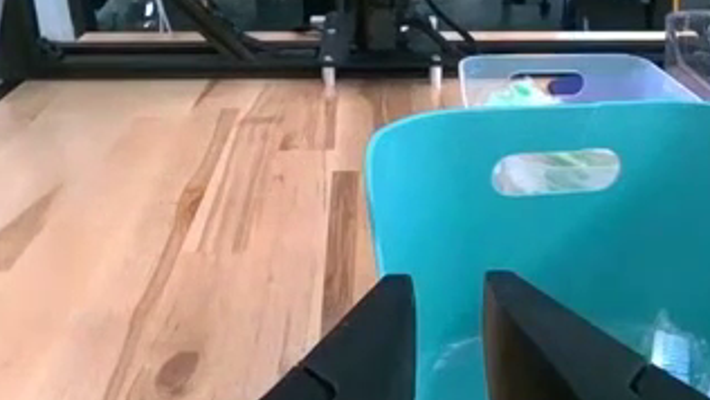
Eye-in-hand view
<question>Identify the one closer to the camera: pixel x=598, y=308 or pixel x=374, y=151.
1: pixel x=598, y=308 2: pixel x=374, y=151</question>
<answer>2</answer>
<question>What's the camera depth reading for pixel x=493, y=286?
1: 3.9 inches 2: 2.0 inches 3: 7.4 inches</question>
<answer>1</answer>
<question>I'd like to know the distance between pixel x=108, y=223 and pixel x=625, y=39.
1: 23.7 inches 2: 172.1 inches 3: 45.9 inches 4: 88.9 inches</question>
<answer>1</answer>
<question>Given pixel x=625, y=39 and pixel x=596, y=306, return the one farther from the camera.
1: pixel x=625, y=39 2: pixel x=596, y=306</question>
<answer>1</answer>
<question>Next, the distance between pixel x=598, y=308 and pixel x=187, y=347.
1: 14.6 inches 2: 7.9 inches 3: 2.3 inches 4: 4.3 inches</question>
<answer>2</answer>
<question>Which is closer to the camera if you compare pixel x=108, y=223 and pixel x=187, y=347?
1: pixel x=187, y=347 2: pixel x=108, y=223</question>
<answer>1</answer>
<question>Straight-line distance, pixel x=493, y=286 to pixel x=596, y=306?
1: 17.7 inches 2: 11.0 inches</question>
<answer>2</answer>
